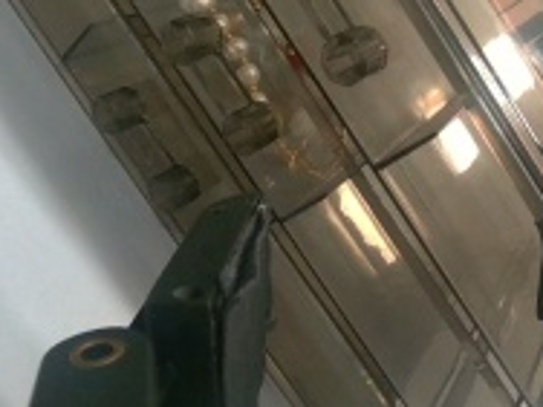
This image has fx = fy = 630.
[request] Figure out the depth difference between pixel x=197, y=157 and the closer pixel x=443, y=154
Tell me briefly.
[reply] My estimate is 3.8 cm.
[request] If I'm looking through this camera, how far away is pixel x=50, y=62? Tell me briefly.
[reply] Pixel x=50, y=62 sits about 18.8 cm away.
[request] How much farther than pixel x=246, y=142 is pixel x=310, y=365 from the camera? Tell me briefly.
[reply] My estimate is 3.0 cm.
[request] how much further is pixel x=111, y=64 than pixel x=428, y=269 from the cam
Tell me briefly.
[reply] About 2.7 cm.
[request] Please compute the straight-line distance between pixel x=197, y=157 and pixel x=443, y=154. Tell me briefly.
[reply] The distance is about 6.8 cm.
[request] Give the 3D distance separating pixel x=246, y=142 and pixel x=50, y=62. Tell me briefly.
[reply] Looks like 7.2 cm.
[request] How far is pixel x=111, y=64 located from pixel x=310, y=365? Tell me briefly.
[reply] 9.9 cm or so.
